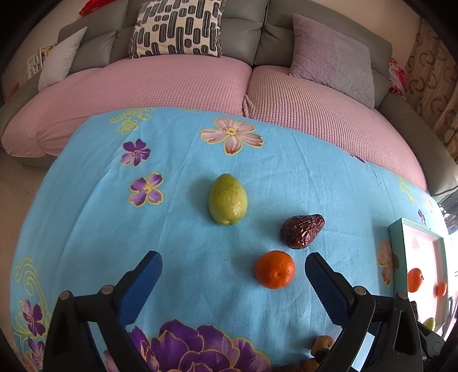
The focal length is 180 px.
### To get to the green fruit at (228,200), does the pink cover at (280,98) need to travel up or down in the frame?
down

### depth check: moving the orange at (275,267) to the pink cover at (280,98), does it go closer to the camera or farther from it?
farther

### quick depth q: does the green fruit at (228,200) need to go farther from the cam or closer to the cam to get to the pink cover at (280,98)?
farther

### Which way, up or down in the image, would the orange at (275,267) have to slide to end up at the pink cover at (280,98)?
up

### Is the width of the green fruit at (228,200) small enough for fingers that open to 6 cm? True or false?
True

